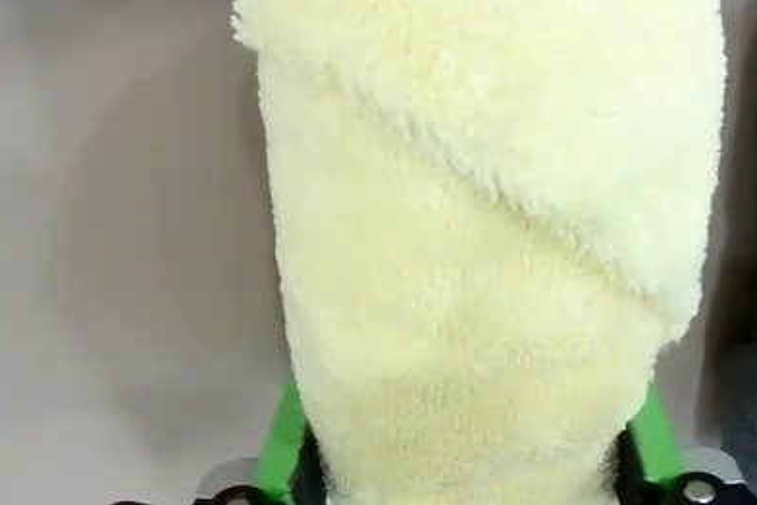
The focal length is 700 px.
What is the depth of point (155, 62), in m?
0.13
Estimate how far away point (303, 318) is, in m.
0.11
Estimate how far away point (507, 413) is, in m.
0.11
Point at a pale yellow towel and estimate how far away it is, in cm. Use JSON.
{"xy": [478, 220], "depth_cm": 9.2}
